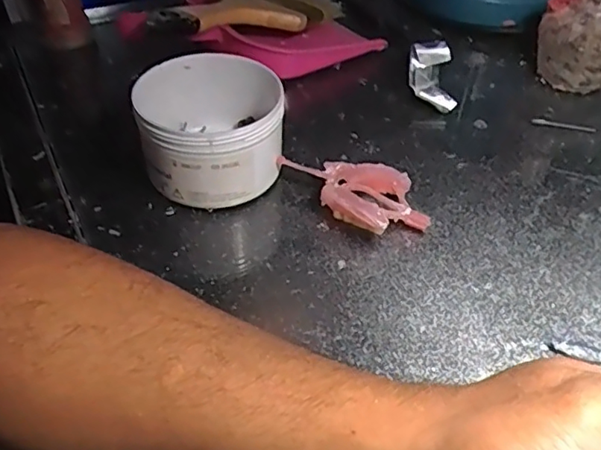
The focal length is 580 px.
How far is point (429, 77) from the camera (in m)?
0.458
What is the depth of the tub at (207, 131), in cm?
37.4
